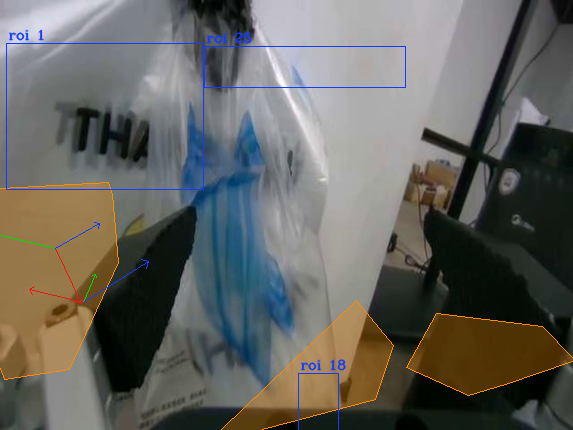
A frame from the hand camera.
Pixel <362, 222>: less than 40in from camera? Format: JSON {"answer": true}
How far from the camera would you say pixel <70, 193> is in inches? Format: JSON {"answer_in": 9.8}
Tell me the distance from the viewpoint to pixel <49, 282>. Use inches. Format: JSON {"answer_in": 10.1}
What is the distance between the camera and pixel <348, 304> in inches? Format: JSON {"answer_in": 25.8}
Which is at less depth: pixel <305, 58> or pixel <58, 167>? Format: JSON {"answer": "pixel <58, 167>"}
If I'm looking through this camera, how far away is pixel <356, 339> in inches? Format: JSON {"answer_in": 28.6}
